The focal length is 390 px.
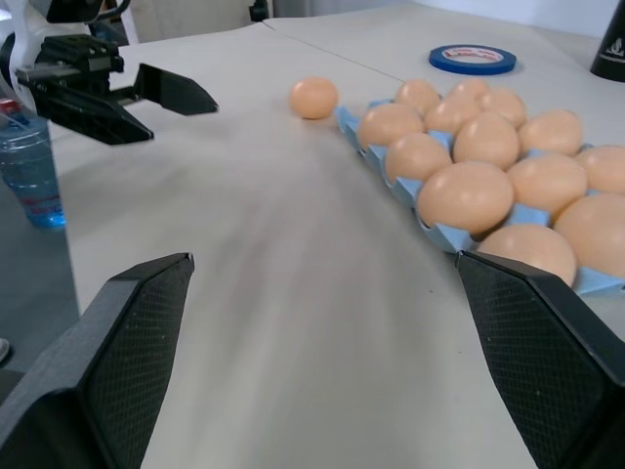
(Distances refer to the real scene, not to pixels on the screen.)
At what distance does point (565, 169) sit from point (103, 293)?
228 millimetres

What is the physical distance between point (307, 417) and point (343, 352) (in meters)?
0.035

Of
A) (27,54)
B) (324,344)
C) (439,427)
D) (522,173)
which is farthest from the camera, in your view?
(27,54)

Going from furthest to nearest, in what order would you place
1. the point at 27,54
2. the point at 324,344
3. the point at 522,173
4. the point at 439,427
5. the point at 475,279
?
the point at 27,54 → the point at 522,173 → the point at 324,344 → the point at 439,427 → the point at 475,279

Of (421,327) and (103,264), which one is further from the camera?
(103,264)

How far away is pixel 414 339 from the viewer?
187mm

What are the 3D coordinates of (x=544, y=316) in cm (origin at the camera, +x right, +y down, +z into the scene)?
(4.2, 1.5, 6.8)

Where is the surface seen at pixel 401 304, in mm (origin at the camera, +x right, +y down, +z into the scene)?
(50, 38, 204)

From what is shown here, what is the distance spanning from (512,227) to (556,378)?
5.10 inches

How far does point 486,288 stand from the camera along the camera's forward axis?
8.8cm

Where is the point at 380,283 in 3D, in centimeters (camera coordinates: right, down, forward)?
(4.1, 2.9, 21.6)

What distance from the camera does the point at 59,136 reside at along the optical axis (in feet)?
1.273

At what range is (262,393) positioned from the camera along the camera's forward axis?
0.552ft

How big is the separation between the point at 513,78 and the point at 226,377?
1.633ft

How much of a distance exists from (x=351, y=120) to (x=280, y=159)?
0.224ft

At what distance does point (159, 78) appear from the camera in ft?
1.073

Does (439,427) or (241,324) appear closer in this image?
(439,427)

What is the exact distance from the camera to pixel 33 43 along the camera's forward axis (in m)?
0.260

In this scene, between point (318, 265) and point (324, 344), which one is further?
point (318, 265)

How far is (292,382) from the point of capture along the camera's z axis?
0.171 meters

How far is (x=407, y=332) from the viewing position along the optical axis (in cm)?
19.0

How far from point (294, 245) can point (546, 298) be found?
0.182 m

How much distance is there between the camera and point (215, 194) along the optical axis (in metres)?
0.293
